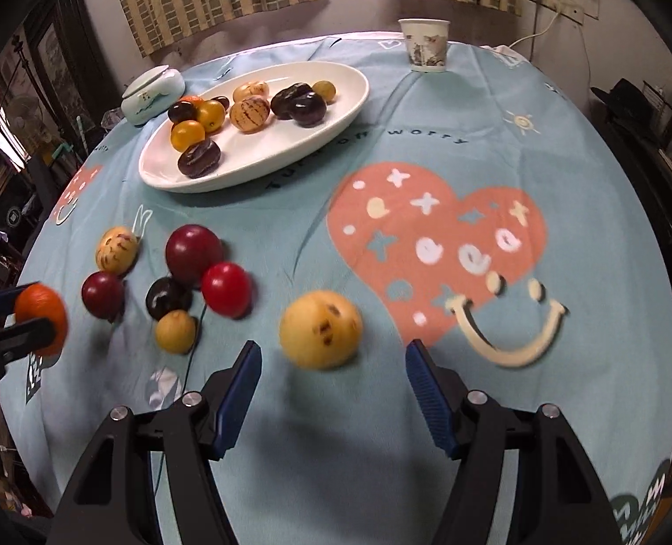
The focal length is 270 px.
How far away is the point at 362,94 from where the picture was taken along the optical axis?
208mm

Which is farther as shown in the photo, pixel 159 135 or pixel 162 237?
pixel 159 135

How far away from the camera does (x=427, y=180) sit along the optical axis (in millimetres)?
180

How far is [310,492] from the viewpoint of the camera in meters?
0.102

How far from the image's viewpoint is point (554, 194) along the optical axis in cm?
15.7

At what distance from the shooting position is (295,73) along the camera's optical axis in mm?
281

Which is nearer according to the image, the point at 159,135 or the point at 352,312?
the point at 352,312

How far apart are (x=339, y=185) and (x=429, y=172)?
6.8 cm

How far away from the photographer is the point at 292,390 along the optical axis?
13.0 centimetres

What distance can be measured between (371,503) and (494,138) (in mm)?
285

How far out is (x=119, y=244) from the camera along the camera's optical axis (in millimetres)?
171

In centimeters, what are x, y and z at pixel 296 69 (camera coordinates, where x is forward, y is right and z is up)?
(28.0, -5.1, 26.8)

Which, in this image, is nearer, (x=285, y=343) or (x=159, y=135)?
(x=285, y=343)

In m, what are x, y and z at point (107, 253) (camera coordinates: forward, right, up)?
(0.165, -0.190, 0.016)

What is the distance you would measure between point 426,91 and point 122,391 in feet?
1.344

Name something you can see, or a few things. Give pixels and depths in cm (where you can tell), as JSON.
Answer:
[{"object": "held orange", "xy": [42, 303]}, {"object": "yellow spotted fruit", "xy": [321, 330], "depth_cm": 10.9}]

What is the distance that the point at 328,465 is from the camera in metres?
0.109

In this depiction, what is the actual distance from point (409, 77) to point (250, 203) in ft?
0.881
